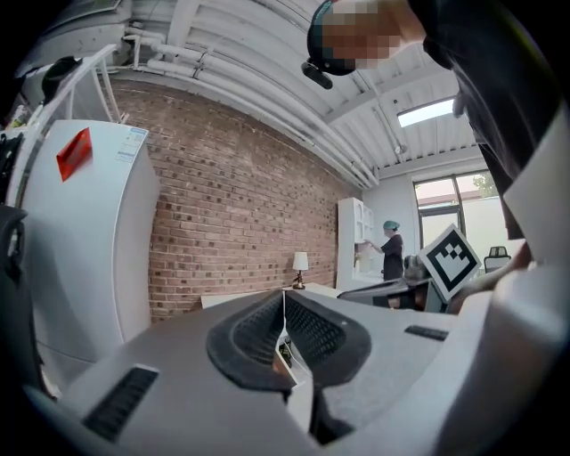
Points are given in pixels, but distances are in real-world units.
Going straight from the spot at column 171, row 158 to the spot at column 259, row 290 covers 1.30 metres.
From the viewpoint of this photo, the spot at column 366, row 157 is 2.12 metres away.
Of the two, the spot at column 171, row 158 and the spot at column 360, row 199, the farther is the spot at column 360, row 199.
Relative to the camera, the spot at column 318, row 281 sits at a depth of 1.67 metres.
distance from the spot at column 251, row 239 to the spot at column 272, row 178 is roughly 0.64 metres
